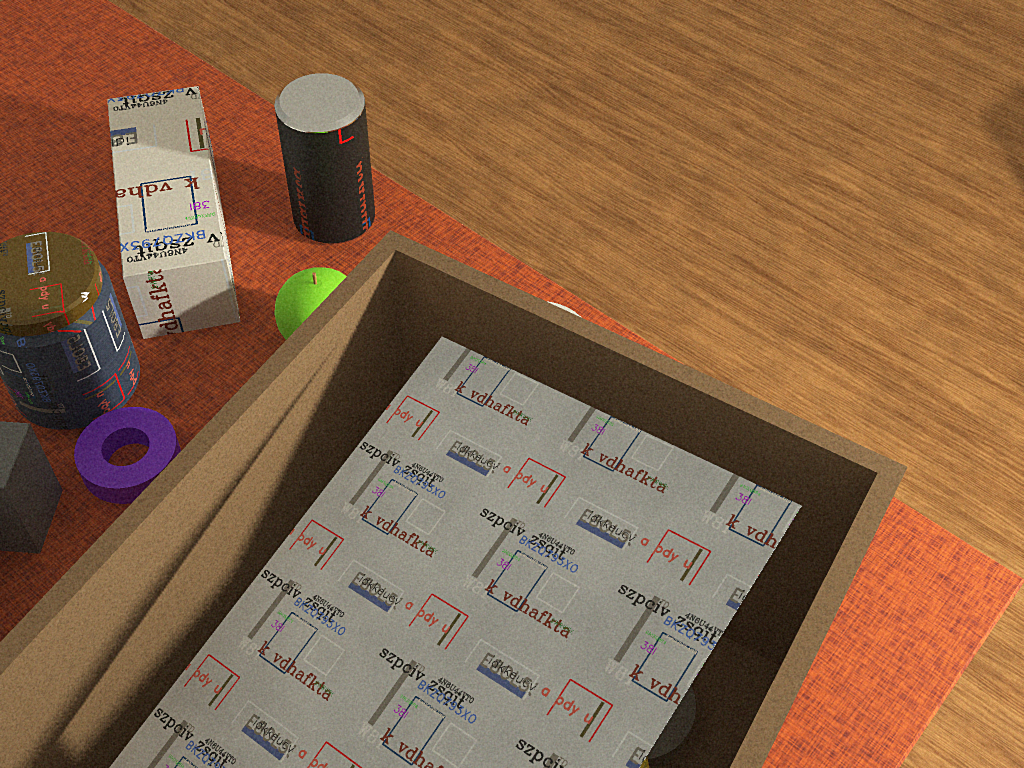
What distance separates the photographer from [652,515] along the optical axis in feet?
1.81

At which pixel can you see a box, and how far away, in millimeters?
(170, 213), 898 millimeters

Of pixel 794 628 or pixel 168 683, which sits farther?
pixel 794 628

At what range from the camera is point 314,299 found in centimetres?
86.3

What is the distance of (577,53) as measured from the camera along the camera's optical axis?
2.36 meters

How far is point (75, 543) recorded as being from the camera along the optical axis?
80.4 centimetres

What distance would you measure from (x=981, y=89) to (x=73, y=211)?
1862mm

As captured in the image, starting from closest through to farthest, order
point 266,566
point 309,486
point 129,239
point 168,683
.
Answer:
1. point 266,566
2. point 168,683
3. point 309,486
4. point 129,239

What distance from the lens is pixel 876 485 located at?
0.58m

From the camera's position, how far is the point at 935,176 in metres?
2.16

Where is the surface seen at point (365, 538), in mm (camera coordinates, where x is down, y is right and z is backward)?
(74, -70, -589)

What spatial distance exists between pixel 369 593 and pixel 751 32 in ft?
6.80

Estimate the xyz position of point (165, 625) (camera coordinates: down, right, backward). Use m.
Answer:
(0.122, -0.176, -0.622)

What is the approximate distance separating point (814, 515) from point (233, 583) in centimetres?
31.3

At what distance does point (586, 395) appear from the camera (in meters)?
0.67

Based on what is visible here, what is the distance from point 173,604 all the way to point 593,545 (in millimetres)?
222

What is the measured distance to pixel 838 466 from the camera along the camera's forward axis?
1.959 feet

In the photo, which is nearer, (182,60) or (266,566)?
(266,566)
